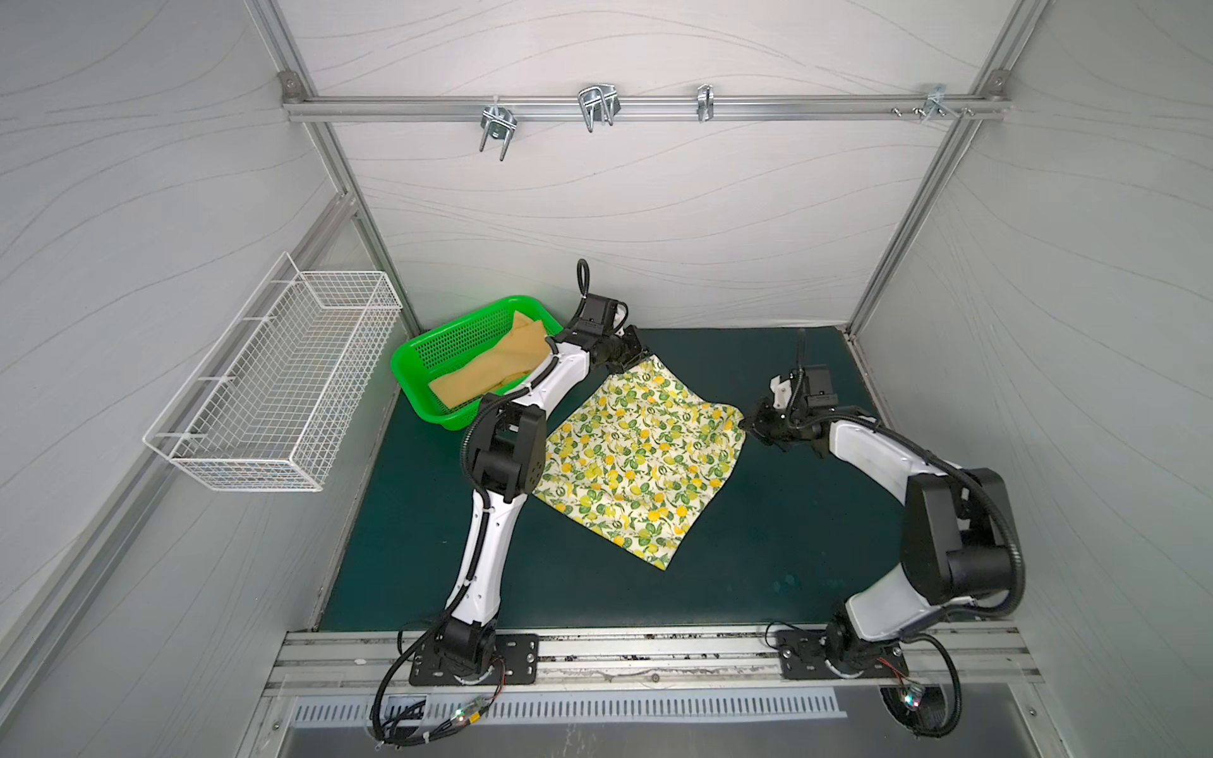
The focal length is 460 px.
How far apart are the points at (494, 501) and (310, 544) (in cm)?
45.7
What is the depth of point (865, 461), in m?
0.61
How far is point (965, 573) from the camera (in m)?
0.46
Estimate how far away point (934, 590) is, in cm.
47.5
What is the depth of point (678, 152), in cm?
90.4
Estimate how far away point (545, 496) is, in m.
0.93
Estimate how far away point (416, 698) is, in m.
0.73
